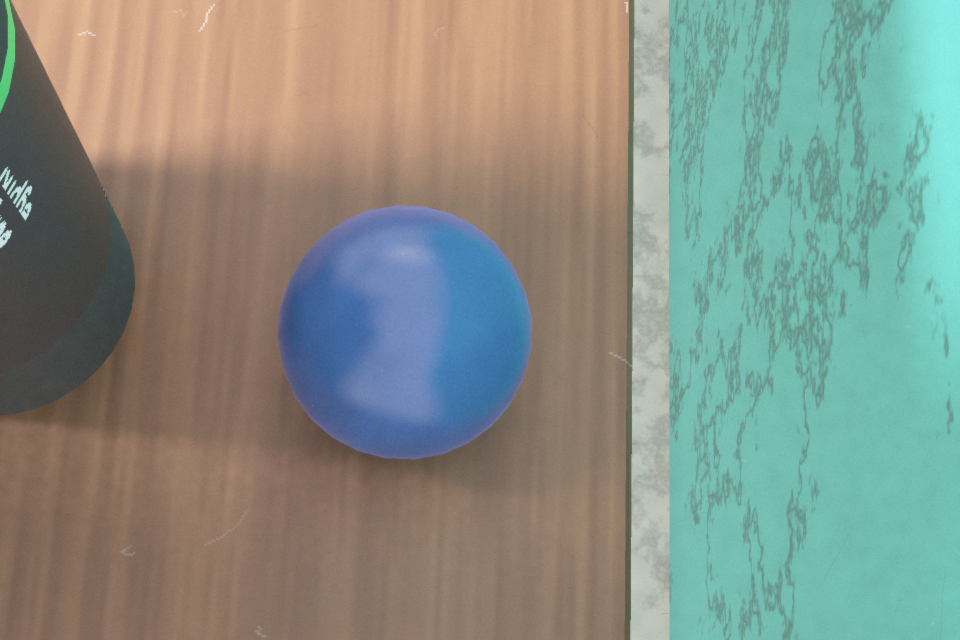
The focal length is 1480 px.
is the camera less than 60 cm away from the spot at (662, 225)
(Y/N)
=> N.
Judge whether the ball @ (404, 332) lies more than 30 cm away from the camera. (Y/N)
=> Y.
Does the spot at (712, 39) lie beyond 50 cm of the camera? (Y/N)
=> Y.
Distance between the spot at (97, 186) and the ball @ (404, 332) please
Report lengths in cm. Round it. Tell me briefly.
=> Somewhere around 9 cm.
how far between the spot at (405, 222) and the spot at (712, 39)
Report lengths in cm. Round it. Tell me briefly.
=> My estimate is 79 cm.
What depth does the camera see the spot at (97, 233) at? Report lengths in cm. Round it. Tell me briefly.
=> 37 cm.
